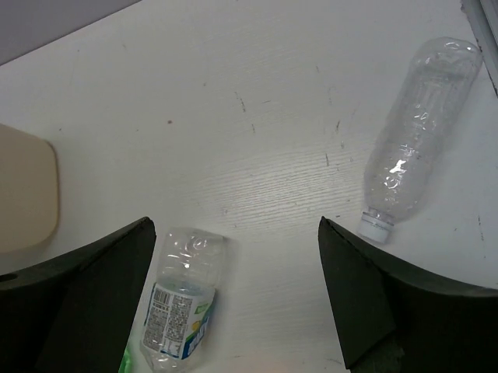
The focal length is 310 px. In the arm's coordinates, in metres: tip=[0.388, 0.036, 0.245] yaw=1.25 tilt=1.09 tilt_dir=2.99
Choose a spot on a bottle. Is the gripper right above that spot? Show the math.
Bottle: pixel (445, 66)
Spot straight below the gripper: (303, 236)
Gap right in the image ≈ 0.165 m
Gap up in the image ≈ 0.189 m
Image right, in the arm's axes = (cos(yaw), sin(yaw)) = (cos(1.25), sin(1.25)) = (0.315, 0.949)
Image up, in the arm's axes = (-sin(yaw), cos(yaw)) = (-0.949, 0.315)
Move = gap right × image right + gap up × image up = 0.165 × (0.315, 0.949) + 0.189 × (-0.949, 0.315) = (-0.127, 0.216) m
Goal = tip + move = (0.388, 0.036) + (-0.127, 0.216) = (0.261, 0.252) m
Length of the move = √((-0.127)² + 0.216²) = 0.251 m
Lined up (within 0.02 m)? 0.251 ≥ 0.02, so no
